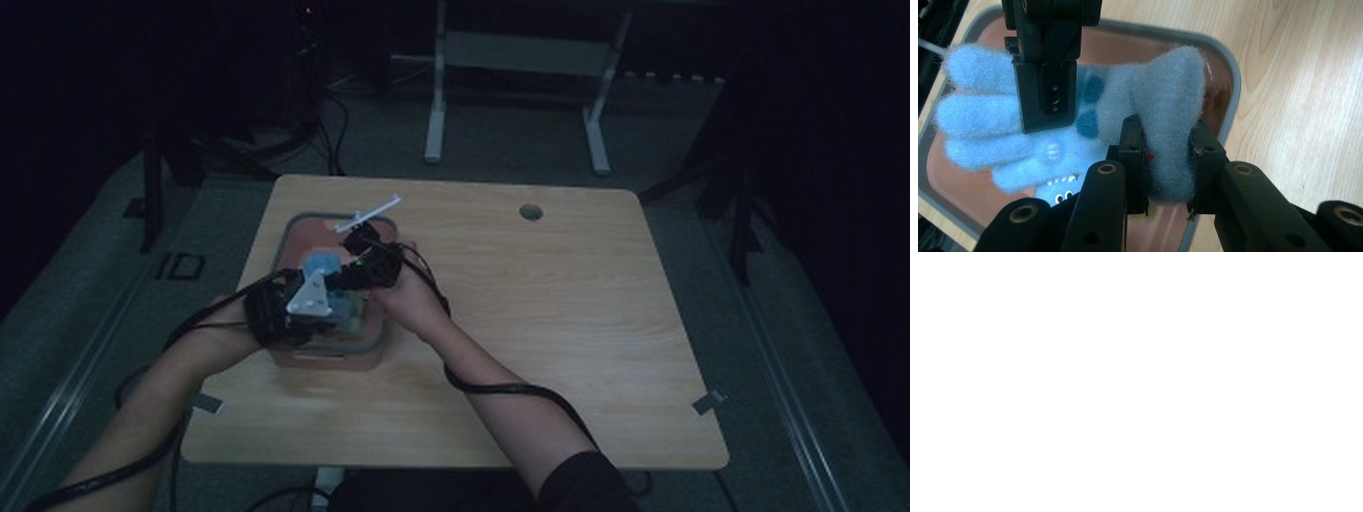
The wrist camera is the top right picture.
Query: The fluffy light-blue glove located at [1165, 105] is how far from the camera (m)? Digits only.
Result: 0.084
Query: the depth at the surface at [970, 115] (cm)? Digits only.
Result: 9.9
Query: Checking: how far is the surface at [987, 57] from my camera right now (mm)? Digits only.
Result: 97
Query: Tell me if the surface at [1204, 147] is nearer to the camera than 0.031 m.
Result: nope
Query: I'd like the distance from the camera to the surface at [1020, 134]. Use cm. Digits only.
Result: 11.4
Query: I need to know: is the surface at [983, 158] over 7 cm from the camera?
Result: yep
